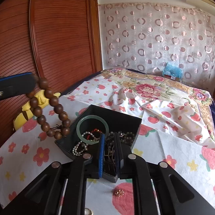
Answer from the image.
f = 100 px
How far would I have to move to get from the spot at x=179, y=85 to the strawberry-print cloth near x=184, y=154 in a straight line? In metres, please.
1.070 m

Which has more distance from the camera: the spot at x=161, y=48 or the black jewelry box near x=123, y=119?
the spot at x=161, y=48

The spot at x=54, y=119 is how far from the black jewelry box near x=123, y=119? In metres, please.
0.226 m

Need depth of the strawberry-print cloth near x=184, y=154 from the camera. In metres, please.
0.167 m

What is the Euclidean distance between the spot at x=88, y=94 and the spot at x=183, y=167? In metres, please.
0.789 m

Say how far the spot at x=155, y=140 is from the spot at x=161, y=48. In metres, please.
1.835 m

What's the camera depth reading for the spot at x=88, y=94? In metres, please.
0.825 m

